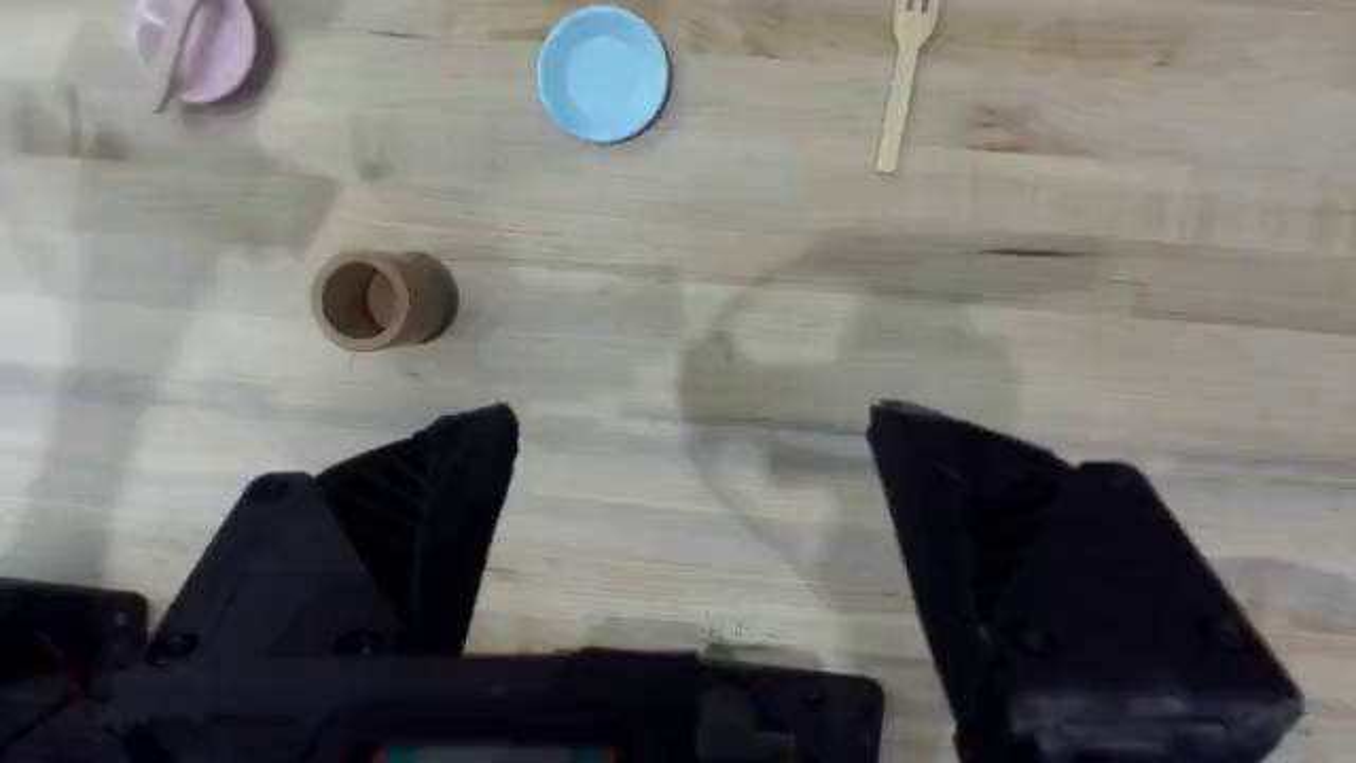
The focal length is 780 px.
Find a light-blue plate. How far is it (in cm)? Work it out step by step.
Pixel: (604, 75)
Opposite edges: (537, 75), (670, 75)
Apparent size = 670 − 537 = 133 px
Physical size ≈ 8.0 cm
Distance from the camera = focal length × physical size / apparent size = 780 × 8.0 / 133 = 46.9 cm
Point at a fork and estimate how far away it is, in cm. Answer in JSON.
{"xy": [912, 34], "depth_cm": 45.5}
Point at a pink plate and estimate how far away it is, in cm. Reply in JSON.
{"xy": [215, 66], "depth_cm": 48.2}
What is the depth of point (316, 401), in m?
0.505
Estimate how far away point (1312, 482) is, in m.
0.468
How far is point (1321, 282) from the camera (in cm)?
45.7
